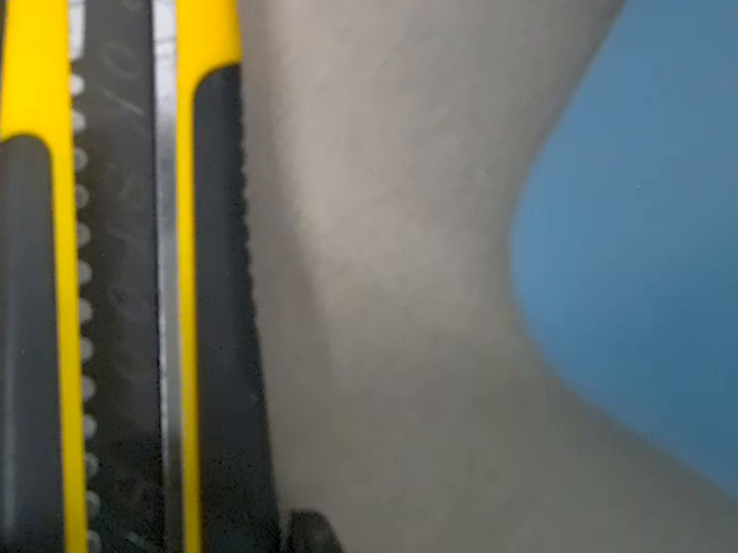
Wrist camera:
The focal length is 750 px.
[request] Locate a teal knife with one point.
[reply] This photo doesn't show any teal knife.
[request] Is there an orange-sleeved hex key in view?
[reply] No
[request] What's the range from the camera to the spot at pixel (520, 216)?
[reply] Roughly 10.8 centimetres from the viewpoint.
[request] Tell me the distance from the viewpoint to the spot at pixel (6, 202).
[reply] Estimated at 7.9 centimetres.
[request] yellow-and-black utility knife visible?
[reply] Yes
